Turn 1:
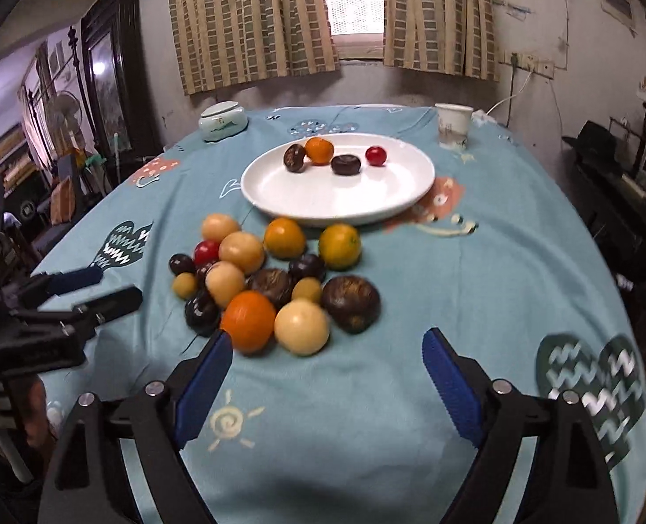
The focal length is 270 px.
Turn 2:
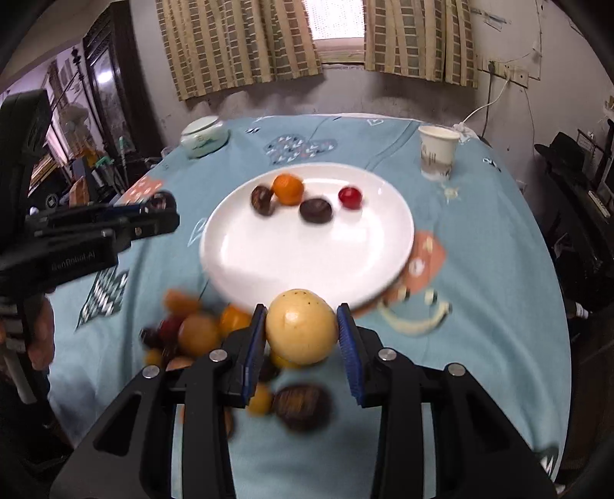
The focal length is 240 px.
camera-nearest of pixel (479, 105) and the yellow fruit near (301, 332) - The yellow fruit near (301, 332).
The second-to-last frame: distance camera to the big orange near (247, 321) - 17.6 cm.
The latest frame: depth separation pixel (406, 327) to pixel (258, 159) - 27.3 cm.
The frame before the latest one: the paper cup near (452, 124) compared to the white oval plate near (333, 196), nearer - The white oval plate.
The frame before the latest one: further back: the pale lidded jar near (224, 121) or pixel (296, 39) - Pixel (296, 39).
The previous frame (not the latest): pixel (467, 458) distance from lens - 11.4 cm.
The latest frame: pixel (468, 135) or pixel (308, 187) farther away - Pixel (468, 135).
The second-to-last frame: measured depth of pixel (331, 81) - 104.4 cm.
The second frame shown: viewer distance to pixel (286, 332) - 10.0 cm.
